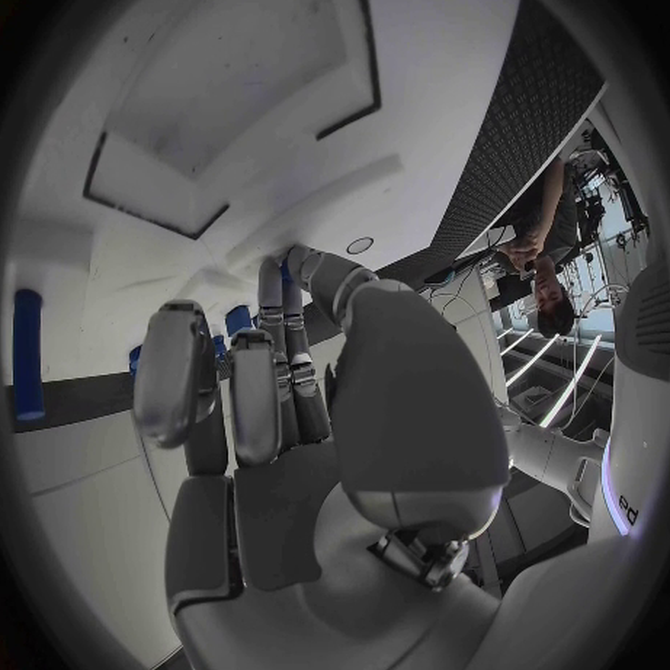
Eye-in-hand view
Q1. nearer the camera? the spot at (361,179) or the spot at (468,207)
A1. Between the spot at (361,179) and the spot at (468,207), the one that comes first in depth is the spot at (361,179).

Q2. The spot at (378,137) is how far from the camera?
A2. From the lens, the spot at (378,137) is about 2.5 inches away.

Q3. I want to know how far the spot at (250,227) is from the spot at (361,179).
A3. The straight-line distance between the spot at (250,227) and the spot at (361,179) is 2.2 inches.

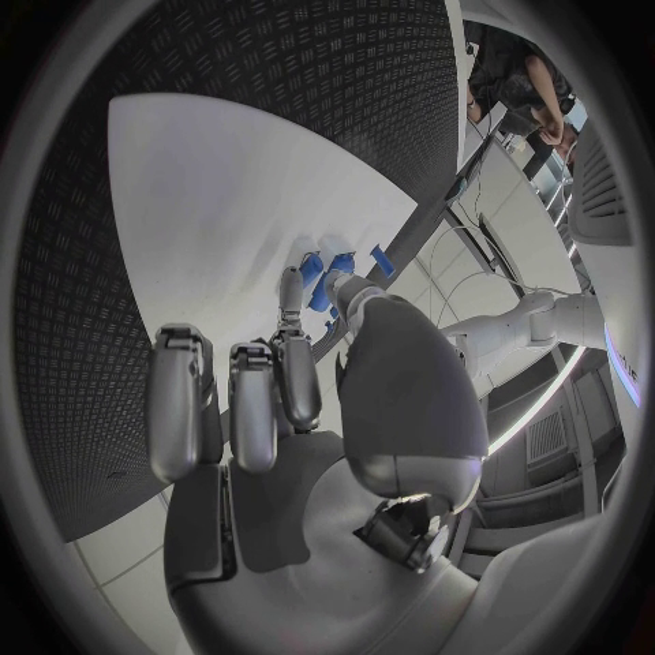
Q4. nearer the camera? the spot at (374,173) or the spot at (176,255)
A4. Between the spot at (374,173) and the spot at (176,255), the one that comes first in depth is the spot at (176,255).

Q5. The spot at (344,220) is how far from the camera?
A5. From the lens, the spot at (344,220) is about 6.4 inches away.

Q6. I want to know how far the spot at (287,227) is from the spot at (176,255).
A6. The straight-line distance between the spot at (287,227) and the spot at (176,255) is 2.9 inches.

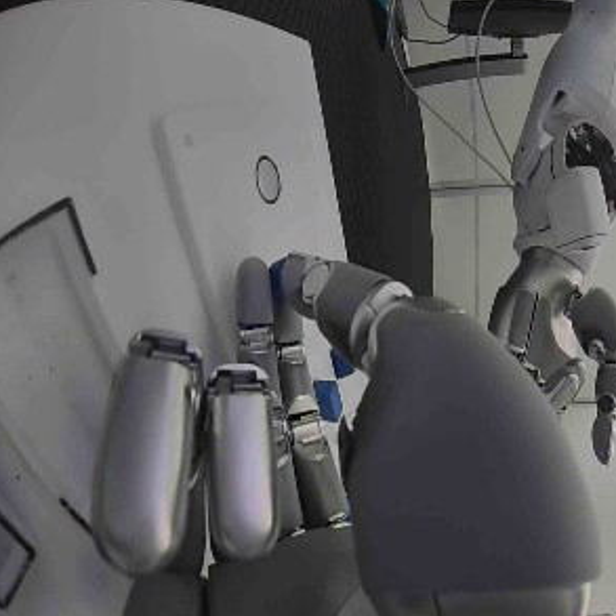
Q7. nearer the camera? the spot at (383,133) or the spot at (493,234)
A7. Between the spot at (383,133) and the spot at (493,234), the one that comes first in depth is the spot at (383,133).

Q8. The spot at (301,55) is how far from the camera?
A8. From the lens, the spot at (301,55) is about 7.8 inches away.

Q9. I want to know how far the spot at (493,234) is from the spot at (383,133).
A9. The straight-line distance between the spot at (493,234) and the spot at (383,133) is 36.3 inches.

